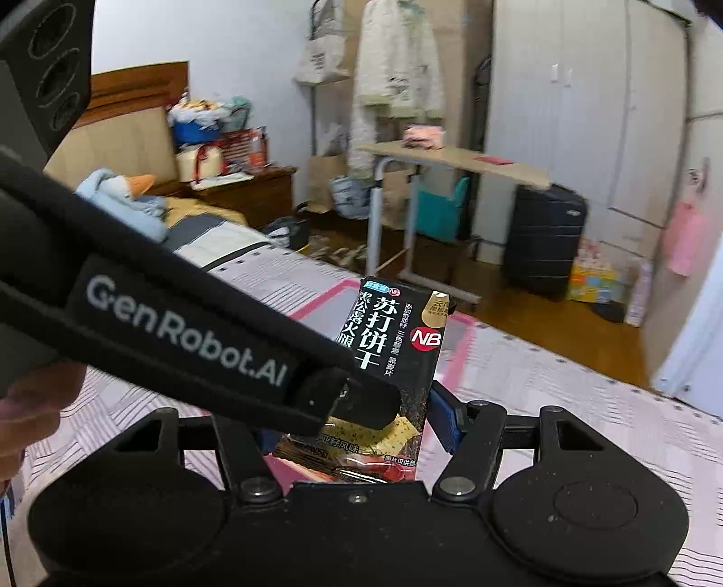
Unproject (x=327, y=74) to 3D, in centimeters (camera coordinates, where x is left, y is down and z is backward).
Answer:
(15.6, -124.2, -143.3)

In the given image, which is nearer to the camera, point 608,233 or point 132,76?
point 132,76

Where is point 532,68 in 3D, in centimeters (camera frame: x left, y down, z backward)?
(-83.0, -115.9, -112.0)

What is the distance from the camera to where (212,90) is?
117.8 centimetres

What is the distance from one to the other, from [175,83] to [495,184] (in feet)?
5.20

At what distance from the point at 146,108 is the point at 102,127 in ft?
0.69

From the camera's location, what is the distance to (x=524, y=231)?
139.2cm

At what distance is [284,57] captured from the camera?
138.0 centimetres

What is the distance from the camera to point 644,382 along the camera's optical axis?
1021 mm

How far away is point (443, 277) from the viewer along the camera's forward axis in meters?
1.53

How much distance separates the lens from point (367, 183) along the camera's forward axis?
1676mm

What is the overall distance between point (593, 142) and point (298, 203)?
1.68 m

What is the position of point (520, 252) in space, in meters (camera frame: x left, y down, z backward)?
(-0.774, -0.290, -1.454)

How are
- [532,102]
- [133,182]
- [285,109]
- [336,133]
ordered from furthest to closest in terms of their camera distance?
[336,133], [285,109], [532,102], [133,182]

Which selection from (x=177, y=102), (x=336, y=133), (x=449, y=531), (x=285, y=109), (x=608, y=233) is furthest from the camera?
(x=336, y=133)

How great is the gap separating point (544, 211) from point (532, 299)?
0.45m

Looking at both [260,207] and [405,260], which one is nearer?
[260,207]

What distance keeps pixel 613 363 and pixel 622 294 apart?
56.2cm

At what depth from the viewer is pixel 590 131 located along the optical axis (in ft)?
3.77

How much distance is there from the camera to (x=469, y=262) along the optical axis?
1.77 m

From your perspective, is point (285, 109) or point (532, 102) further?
point (285, 109)

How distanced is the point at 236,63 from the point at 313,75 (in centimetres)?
44.0

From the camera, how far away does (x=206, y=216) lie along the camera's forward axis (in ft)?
3.24
